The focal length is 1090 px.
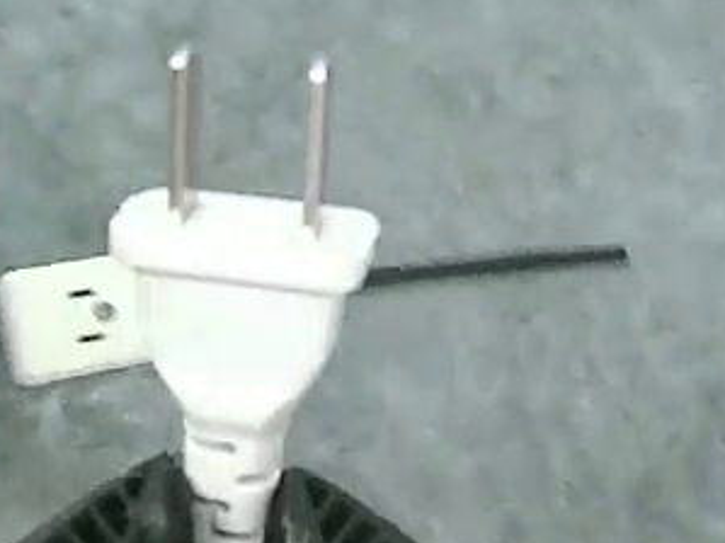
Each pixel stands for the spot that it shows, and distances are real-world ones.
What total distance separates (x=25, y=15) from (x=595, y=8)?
6.98 inches

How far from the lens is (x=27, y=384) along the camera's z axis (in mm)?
292

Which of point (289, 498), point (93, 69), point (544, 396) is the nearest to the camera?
point (289, 498)

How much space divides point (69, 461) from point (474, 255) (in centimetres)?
13.4

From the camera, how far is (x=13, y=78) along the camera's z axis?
0.992 ft

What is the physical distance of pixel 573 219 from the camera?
347mm

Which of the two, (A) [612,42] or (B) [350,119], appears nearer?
(B) [350,119]

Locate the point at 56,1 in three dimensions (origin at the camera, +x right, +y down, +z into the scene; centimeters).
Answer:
(-8.6, -7.6, 30.9)

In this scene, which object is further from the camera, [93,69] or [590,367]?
[590,367]

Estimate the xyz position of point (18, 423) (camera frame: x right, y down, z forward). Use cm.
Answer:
(-9.3, 4.1, 29.0)

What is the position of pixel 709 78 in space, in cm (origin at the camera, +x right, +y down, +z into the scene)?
(11.3, -6.3, 36.9)

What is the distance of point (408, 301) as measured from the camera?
0.33 m

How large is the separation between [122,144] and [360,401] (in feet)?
0.33

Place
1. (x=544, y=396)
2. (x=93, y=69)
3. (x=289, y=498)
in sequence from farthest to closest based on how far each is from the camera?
1. (x=544, y=396)
2. (x=93, y=69)
3. (x=289, y=498)

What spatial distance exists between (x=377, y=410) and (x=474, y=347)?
36 millimetres

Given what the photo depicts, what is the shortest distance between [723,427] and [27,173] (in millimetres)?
228

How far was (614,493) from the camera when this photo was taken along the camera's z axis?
1.110 feet

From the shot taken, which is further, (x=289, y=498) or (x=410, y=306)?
(x=410, y=306)

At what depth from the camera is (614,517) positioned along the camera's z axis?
33.7 cm

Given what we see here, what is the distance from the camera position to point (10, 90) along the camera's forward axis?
11.88 inches

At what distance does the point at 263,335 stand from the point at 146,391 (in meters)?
0.20

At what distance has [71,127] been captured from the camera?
305 millimetres

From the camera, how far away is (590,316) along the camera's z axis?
344 millimetres
